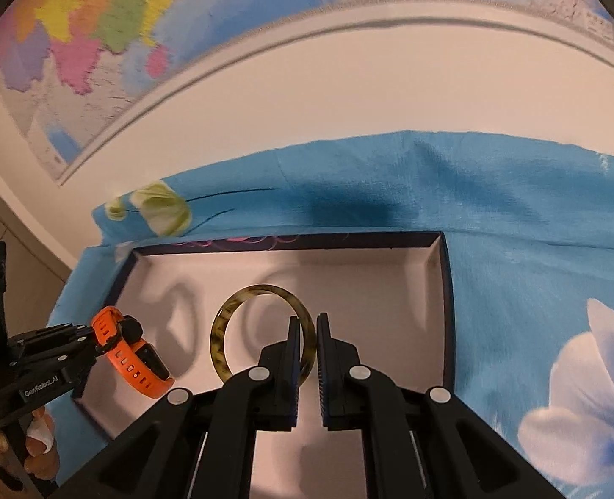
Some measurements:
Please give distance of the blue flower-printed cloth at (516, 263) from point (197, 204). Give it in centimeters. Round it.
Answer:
around 32 centimeters
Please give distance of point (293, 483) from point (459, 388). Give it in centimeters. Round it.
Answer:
around 10 centimeters
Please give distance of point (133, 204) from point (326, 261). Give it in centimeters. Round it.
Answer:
around 33 centimeters
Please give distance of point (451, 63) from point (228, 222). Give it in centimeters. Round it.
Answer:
around 27 centimeters
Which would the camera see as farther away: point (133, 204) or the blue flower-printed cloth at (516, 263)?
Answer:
point (133, 204)
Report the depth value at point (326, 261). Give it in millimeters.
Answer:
around 176 millimeters
